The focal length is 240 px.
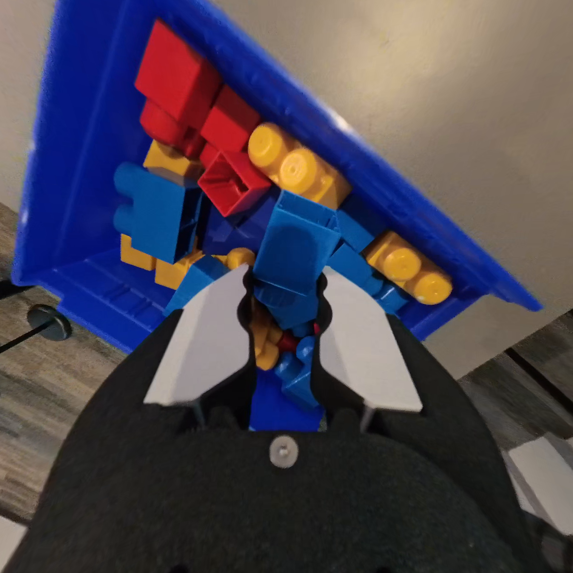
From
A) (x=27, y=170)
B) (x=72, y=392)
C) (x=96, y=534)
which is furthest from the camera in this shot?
(x=72, y=392)

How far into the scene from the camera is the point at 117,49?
0.433 ft

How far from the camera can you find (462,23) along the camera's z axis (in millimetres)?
163

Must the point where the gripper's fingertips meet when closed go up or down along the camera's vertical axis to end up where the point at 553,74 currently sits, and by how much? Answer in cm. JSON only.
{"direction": "up", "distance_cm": 13.8}

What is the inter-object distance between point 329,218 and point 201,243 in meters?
0.169

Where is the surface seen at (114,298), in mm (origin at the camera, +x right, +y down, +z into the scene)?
(-151, 11, 211)

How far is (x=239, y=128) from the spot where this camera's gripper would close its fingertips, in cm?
11.5

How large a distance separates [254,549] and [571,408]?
1.106 m

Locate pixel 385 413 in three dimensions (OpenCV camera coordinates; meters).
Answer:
(0.025, 0.032, 0.061)

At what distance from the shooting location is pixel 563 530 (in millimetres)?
1017

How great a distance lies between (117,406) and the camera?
61 mm

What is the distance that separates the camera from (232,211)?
183mm

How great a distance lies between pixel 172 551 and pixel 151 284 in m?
0.242

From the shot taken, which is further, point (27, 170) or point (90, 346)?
point (90, 346)

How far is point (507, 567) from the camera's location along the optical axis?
1.46 inches

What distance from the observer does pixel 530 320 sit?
0.792 feet

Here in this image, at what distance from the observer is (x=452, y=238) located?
0.427 ft

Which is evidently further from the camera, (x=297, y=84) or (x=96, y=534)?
(x=297, y=84)

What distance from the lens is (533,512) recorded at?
112.0 cm

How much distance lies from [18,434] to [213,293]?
3189 millimetres

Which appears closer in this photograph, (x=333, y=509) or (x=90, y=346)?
(x=333, y=509)

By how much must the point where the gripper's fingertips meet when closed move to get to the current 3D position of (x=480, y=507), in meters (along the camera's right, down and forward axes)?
(0.038, 0.052, -0.098)

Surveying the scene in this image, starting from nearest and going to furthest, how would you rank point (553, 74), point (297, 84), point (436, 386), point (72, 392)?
point (436, 386) < point (297, 84) < point (553, 74) < point (72, 392)

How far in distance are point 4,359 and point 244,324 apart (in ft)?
8.069

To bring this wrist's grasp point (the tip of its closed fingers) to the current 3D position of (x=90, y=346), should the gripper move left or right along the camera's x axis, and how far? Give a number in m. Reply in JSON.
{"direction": "left", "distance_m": 1.172}

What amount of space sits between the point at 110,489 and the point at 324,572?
0.039 m

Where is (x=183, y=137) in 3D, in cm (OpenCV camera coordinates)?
(-7.4, -10.6, 17.2)
